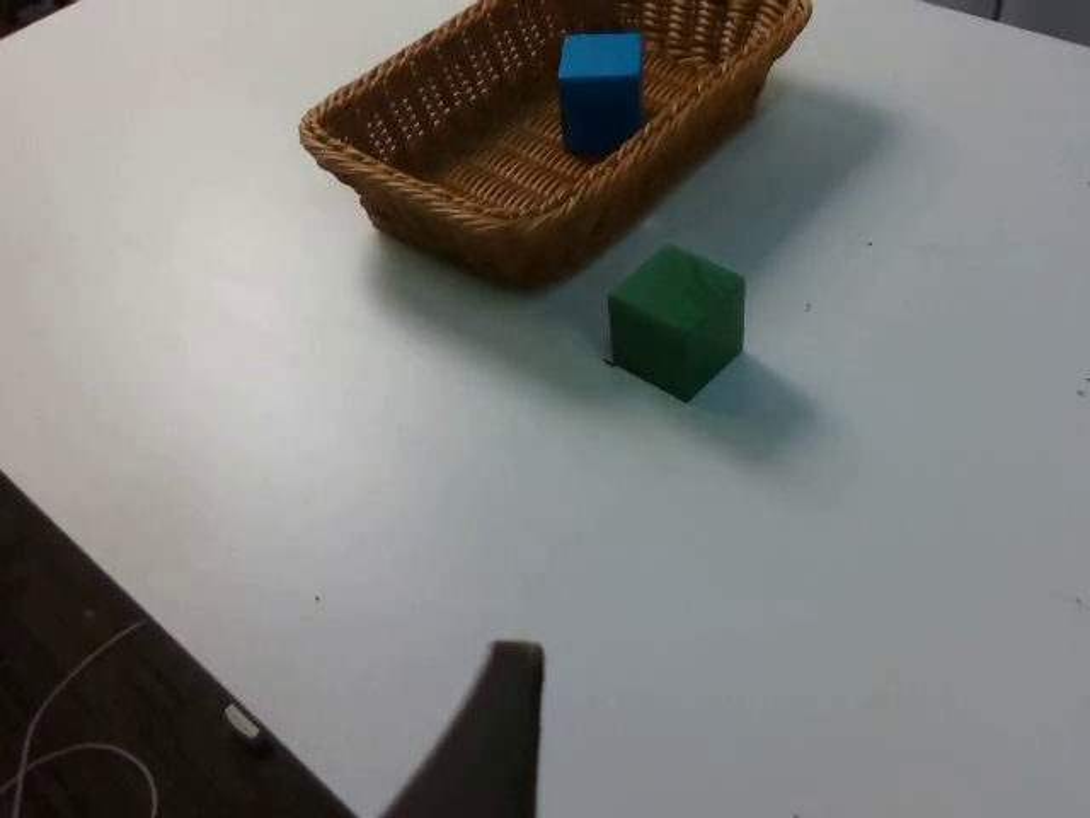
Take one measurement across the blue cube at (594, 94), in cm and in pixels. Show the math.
Real size ≈ 4.9 cm
Edges: (559, 94), (641, 94)
Apparent size = 641 − 559 = 82 px
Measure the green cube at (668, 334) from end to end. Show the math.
Real size ≈ 6.7 cm
Edges: (645, 379), (708, 263)
Apparent size = √((708 − 645)² + (379 − 263)²) = 132 px
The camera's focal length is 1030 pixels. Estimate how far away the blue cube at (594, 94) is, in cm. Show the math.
Depth = focal length × real size ÷ apparent size = 1030 × 4.9 ÷ 82 = 61.5 cm
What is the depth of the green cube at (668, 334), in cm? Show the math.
Depth = focal length × real size ÷ apparent size = 1030 × 6.7 ÷ 132 = 52.3 cm
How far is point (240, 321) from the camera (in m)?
0.607
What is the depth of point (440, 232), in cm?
59.1
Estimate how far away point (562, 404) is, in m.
0.539
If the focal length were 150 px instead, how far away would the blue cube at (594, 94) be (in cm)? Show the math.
Depth = focal length × real size ÷ apparent size = 150 × 4.9 ÷ 82 = 9.0 cm
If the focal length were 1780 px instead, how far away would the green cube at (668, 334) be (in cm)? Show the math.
Depth = focal length × real size ÷ apparent size = 1780 × 6.7 ÷ 132 = 90.3 cm
